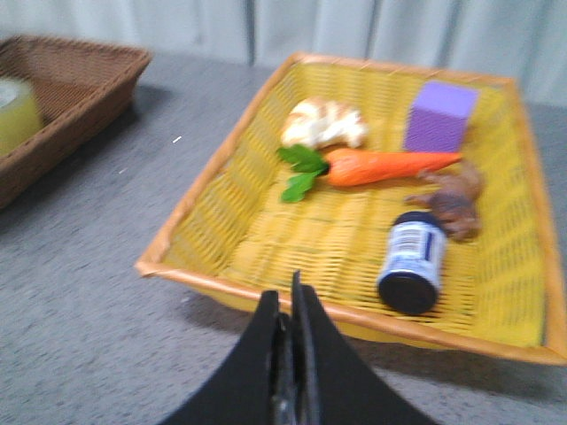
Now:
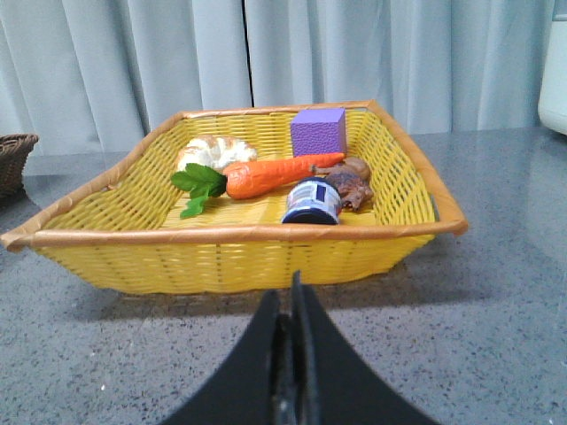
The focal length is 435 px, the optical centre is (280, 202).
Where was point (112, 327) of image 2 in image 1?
[217, 339]
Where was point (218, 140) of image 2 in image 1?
[329, 110]
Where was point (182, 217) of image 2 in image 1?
[281, 200]
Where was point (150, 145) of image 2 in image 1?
[259, 106]
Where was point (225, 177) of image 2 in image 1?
[330, 163]
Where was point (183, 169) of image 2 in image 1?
[289, 144]
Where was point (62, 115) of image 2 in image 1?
[170, 12]
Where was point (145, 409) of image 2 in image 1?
out of view
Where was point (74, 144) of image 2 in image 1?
[179, 44]
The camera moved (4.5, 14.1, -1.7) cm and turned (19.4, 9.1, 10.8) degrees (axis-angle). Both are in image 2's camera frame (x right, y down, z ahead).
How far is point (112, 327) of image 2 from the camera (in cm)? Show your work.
In image 1: (217, 339)
Lens distortion: small
With the camera's turn undone = (217, 339) rotated by (-19.4, -9.1, -10.8) degrees = (173, 557)
Parallax in y = 557 − 327 = 230 px
Pixels from centre = 557 − 202 = 355 px
Depth = (focal length × move down − pixels from centre × move ahead) / parallax = (435 × 14.1 − 355 × (-1.7)) / 230 = (6133.5 − (-603.5)) / 230 = 6737 / 230 = 29.3 cm
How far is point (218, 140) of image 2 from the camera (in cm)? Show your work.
In image 1: (329, 110)
Lens distortion: small
With the camera's turn undone = (329, 110) rotated by (-19.4, -9.1, -10.8) degrees = (255, 258)
Parallax in y = 258 − 140 = 118 px
Pixels from centre = 258 − 202 = 56 px
Depth = (focal length × move down − pixels from centre × move ahead) / parallax = (435 × 14.1 − 56 × (-1.7)) / 118 = (6133.5 − (-95.2)) / 118 = 6228.7 / 118 = 52.8 cm
